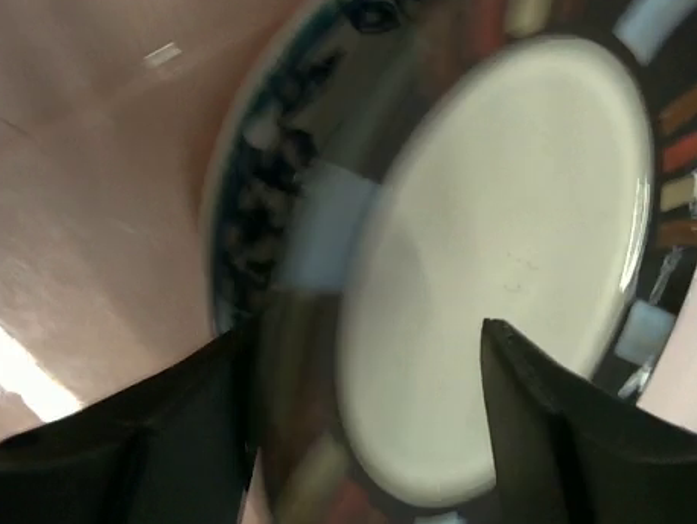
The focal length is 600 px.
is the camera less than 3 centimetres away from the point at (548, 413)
No.
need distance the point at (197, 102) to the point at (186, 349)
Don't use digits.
Nine centimetres.
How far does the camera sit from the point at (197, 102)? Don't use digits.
Nineteen centimetres.
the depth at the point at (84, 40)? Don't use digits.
Seventeen centimetres.
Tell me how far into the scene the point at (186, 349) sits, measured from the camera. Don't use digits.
Twenty-one centimetres.
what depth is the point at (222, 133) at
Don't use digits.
Nineteen centimetres.
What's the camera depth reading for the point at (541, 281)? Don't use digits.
Twenty-three centimetres.
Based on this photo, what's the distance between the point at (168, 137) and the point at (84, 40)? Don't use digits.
Three centimetres.
